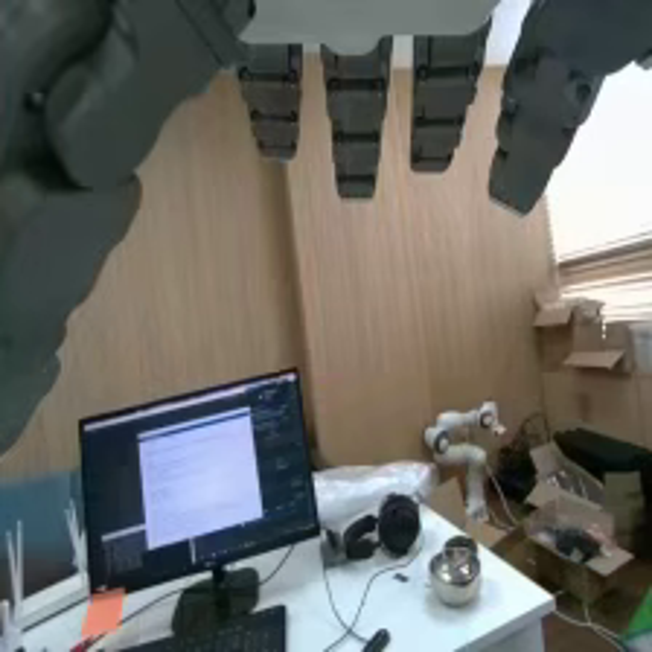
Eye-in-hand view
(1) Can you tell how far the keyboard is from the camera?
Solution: The camera is separated from the keyboard by 0.831 meters.
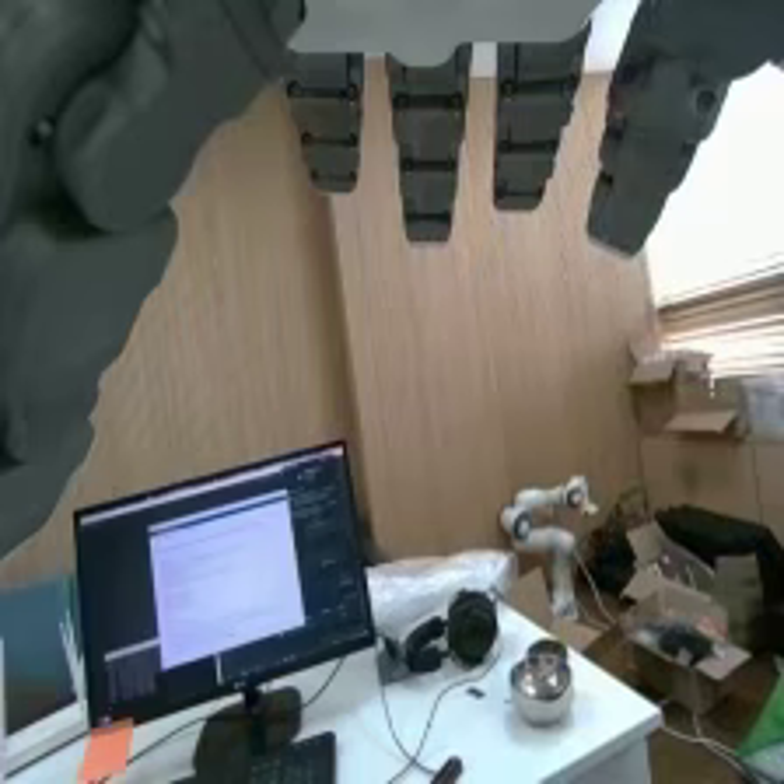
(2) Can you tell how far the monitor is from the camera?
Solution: The camera is separated from the monitor by 0.935 meters.
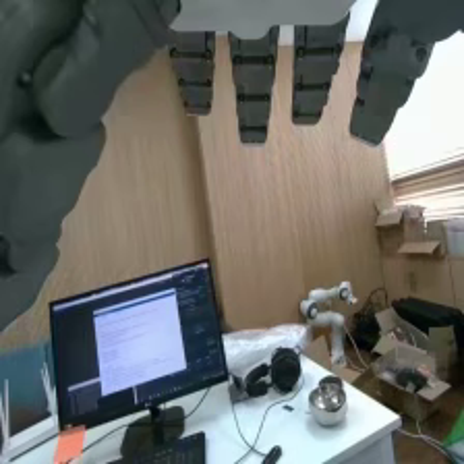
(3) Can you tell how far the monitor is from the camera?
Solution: The camera is separated from the monitor by 0.945 meters.
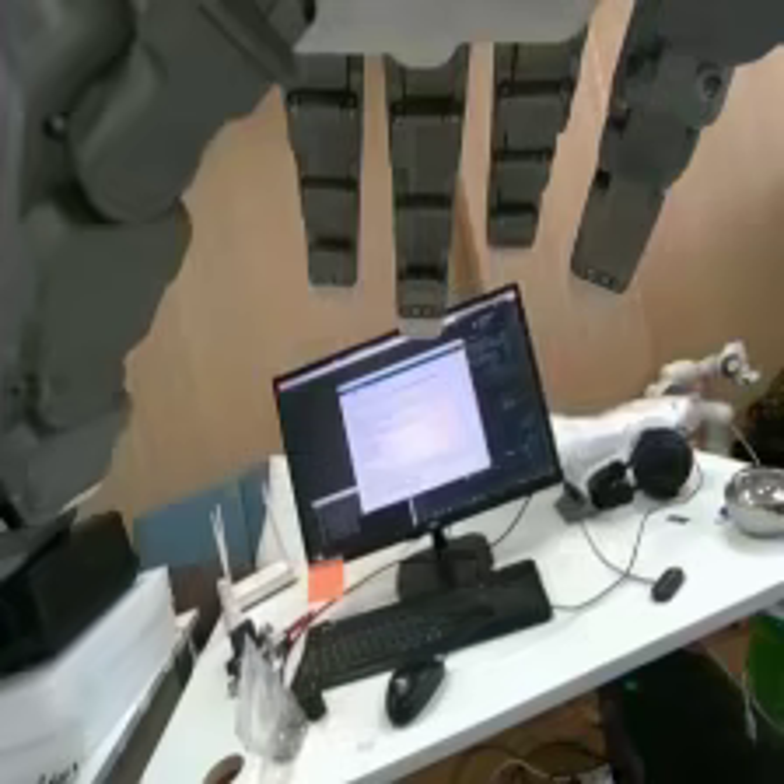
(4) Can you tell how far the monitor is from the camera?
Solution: The camera is separated from the monitor by 0.992 meters.
